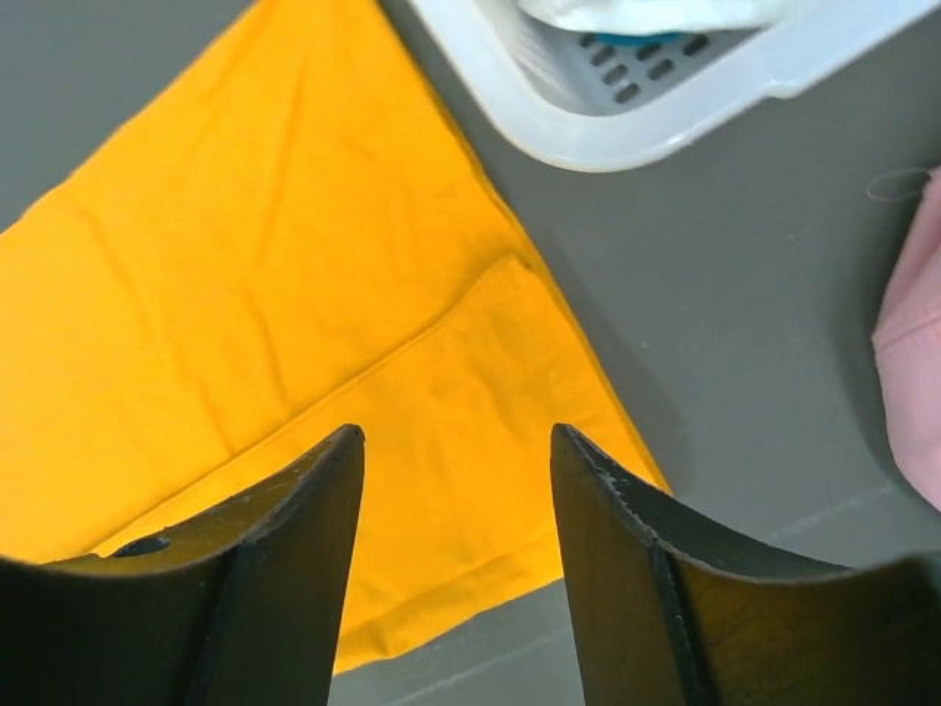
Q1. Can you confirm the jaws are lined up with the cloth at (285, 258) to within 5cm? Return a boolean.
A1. false

